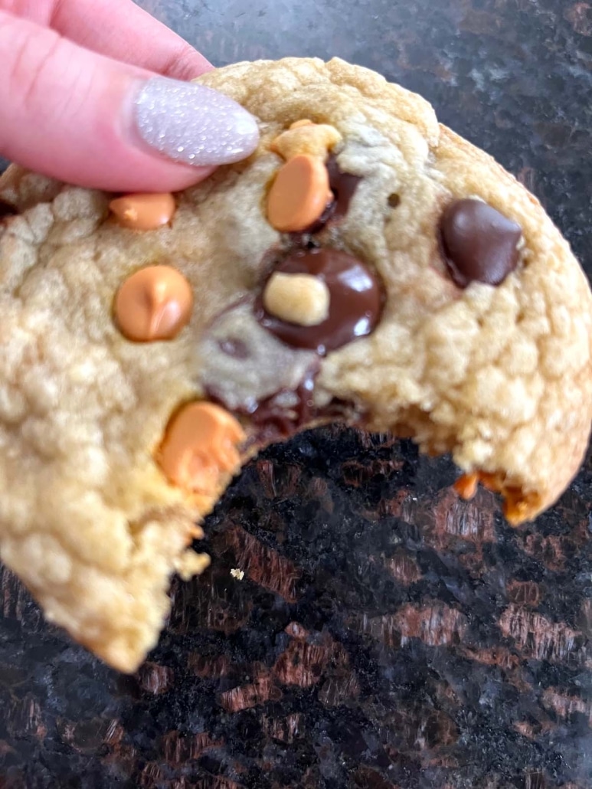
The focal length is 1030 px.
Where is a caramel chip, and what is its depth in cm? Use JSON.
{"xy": [201, 447], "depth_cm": 12.4}
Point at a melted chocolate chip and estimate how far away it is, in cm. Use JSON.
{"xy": [342, 303], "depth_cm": 12.7}
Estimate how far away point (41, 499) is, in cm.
12.6
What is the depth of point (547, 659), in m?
0.179
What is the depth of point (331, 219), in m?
0.133
